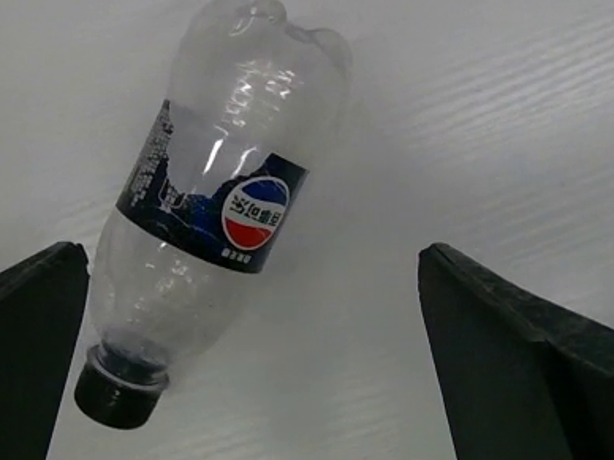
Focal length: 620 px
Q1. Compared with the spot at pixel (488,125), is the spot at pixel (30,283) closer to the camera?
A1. Yes

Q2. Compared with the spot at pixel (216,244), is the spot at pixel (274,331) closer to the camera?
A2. No

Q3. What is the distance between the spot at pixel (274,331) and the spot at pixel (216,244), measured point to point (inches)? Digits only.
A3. 2.7

